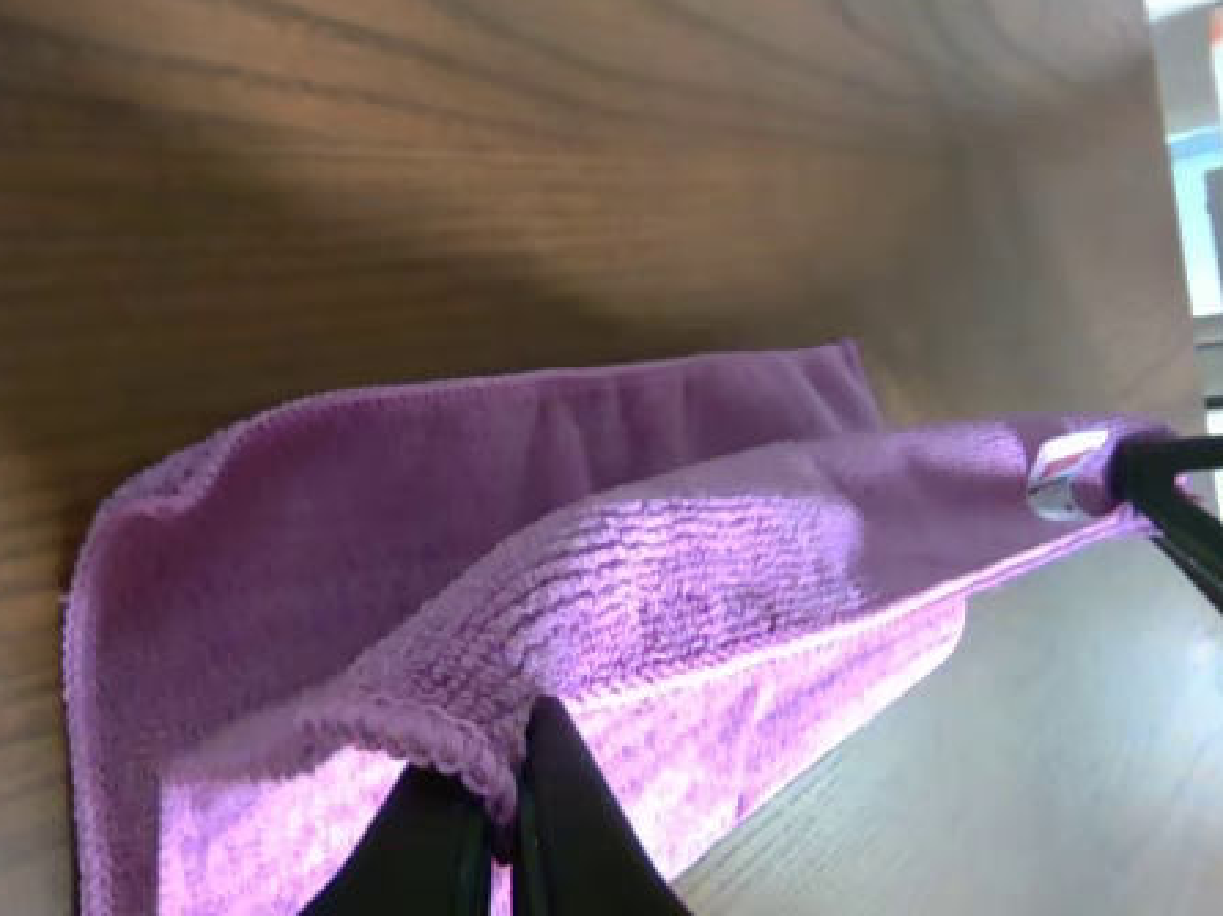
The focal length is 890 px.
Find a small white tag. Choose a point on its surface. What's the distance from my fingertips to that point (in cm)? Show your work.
Where the fingertips would meet: pixel (489, 739), depth ≈ 9.5 cm
Small white tag: pixel (1068, 451), depth ≈ 25.6 cm
Ahead = object depth − fingertip depth = 25.6 − 9.5 = 16.1 cm
Right of the fingertips ≈ 16.6 cm
Down from the fingertips ≈ -2.6 cm
Distance = √(ahead² + right² + down²) = √(16.1² + 16.6² + (-2.6)²) = 23.3 cm
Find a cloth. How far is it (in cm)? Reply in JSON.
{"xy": [355, 623], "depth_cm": 18.5}
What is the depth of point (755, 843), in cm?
28.0
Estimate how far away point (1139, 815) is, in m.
0.536
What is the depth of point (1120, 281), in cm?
60.1
